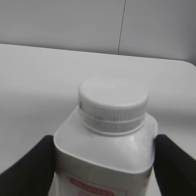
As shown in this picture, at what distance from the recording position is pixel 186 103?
344 millimetres

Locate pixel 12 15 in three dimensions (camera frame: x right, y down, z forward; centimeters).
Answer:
(-20.8, -20.1, 49.1)

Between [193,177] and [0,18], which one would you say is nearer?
[193,177]

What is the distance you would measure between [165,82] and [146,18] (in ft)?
0.580

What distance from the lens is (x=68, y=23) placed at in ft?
1.623

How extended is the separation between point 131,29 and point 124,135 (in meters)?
0.437

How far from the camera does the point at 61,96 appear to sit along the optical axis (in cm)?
33.1

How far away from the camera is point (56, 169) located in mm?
119

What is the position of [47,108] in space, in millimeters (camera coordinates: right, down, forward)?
(-76, 15, 301)

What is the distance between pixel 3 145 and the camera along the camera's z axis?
23.4cm

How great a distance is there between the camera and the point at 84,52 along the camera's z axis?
52.0 centimetres

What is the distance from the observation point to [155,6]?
0.463 meters

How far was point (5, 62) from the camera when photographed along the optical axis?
428mm

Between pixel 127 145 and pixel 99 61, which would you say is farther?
pixel 99 61

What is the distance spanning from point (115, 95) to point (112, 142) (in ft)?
0.080

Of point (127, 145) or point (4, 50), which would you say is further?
point (4, 50)

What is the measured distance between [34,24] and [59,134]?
45.6 centimetres

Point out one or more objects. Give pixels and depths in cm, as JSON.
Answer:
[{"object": "bottle", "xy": [104, 151], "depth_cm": 10.4}]
